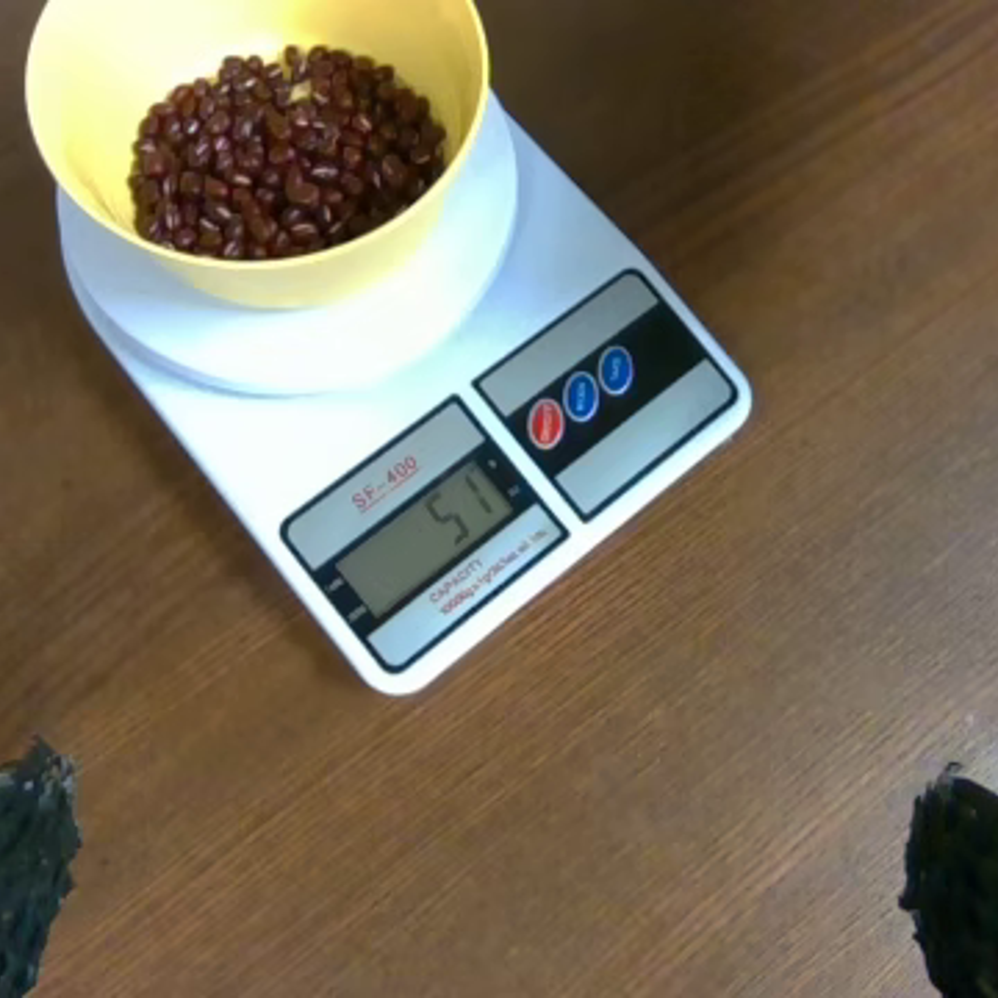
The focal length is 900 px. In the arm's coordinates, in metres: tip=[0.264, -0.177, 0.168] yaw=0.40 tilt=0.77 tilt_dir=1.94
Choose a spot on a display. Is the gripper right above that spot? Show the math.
Display: at (458, 511)
Where the gripper would land: (486, 805)
Offset right in the picture ≈ -0.010 m
Offset up in the picture ≈ 0.085 m
Picture right, in the arm's axes = (cos(yaw), sin(yaw)) = (cos(0.40), sin(0.40)) = (0.921, 0.389)
Picture up, in the arm's axes = (-sin(yaw), cos(yaw)) = (-0.389, 0.921)
Move = offset right × picture right + offset up × picture up = -0.010 × (0.921, 0.389) + 0.085 × (-0.389, 0.921) = (-0.042, 0.074) m
Goal = tip + move = (0.264, -0.177) + (-0.042, 0.074) = (0.222, -0.103) m
Distance to move = √((-0.042)² + 0.074²) = 0.085 m
Lined up (within 0.02 m)? 0.085 ≥ 0.02, so no
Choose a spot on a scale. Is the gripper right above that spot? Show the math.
Scale: at (433, 428)
Where the gripper would land: (486, 805)
Offset right in the picture ≈ -0.017 m
Offset up in the picture ≈ 0.109 m
Picture right, in the arm's axes = (cos(yaw), sin(yaw)) = (cos(0.40), sin(0.40)) = (0.921, 0.389)
Picture up, in the arm's axes = (-sin(yaw), cos(yaw)) = (-0.389, 0.921)
Move = offset right × picture right + offset up × picture up = -0.017 × (0.921, 0.389) + 0.109 × (-0.389, 0.921) = (-0.058, 0.094) m
Goal = tip + move = (0.264, -0.177) + (-0.058, 0.094) = (0.206, -0.083) m
Distance to move = √((-0.058)² + 0.094²) = 0.110 m
Lined up (within 0.02 m)? 0.110 ≥ 0.02, so no
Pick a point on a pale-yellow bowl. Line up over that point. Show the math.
Pale-yellow bowl: at (120, 51)
Where the gripper would land: (486, 805)
Offset right in the picture ≈ -0.108 m
Offset up in the picture ≈ 0.204 m
Picture right, in the arm's axes = (cos(yaw), sin(yaw)) = (cos(0.40), sin(0.40)) = (0.921, 0.389)
Picture up, in the arm's axes = (-sin(yaw), cos(yaw)) = (-0.389, 0.921)
Move = offset right × picture right + offset up × picture up = -0.108 × (0.921, 0.389) + 0.204 × (-0.389, 0.921) = (-0.179, 0.146) m
Goal = tip + move = (0.264, -0.177) + (-0.179, 0.146) = (0.085, -0.031) m
Distance to move = √((-0.179)² + 0.146²) = 0.231 m
Lined up before moving (within 0.02 m)? 0.231 ≥ 0.02, so no
